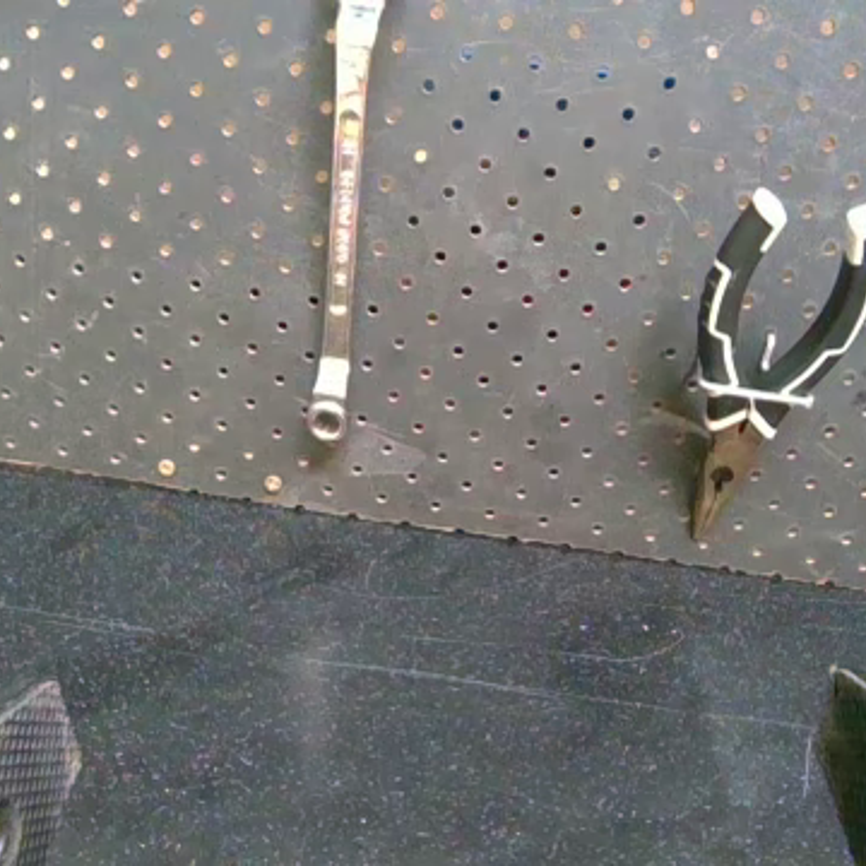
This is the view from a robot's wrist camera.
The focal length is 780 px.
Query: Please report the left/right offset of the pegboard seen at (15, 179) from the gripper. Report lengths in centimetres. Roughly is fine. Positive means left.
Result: 19
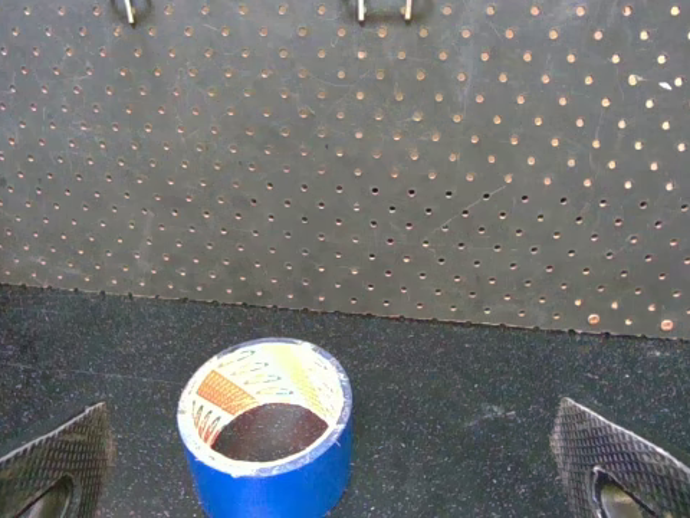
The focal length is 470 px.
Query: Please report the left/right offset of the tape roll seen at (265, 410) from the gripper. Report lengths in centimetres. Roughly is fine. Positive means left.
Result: 5
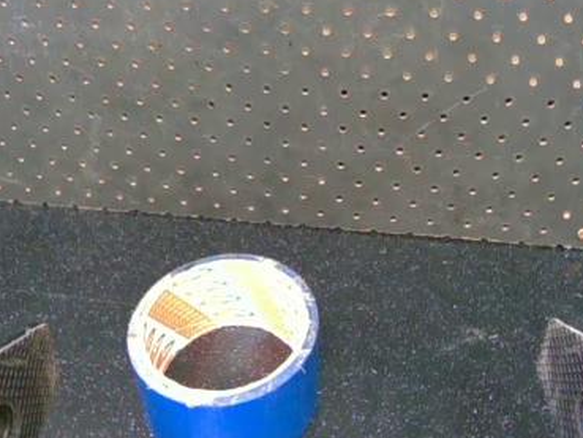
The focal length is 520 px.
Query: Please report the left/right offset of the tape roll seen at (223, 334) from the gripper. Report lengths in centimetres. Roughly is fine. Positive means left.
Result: 5
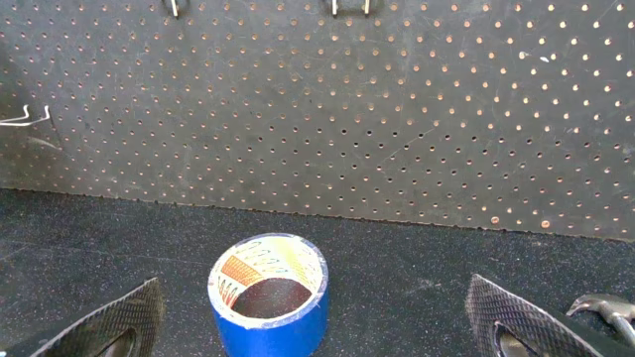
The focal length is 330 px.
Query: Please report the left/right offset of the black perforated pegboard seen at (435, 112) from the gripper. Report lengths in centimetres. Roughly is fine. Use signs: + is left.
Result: -11
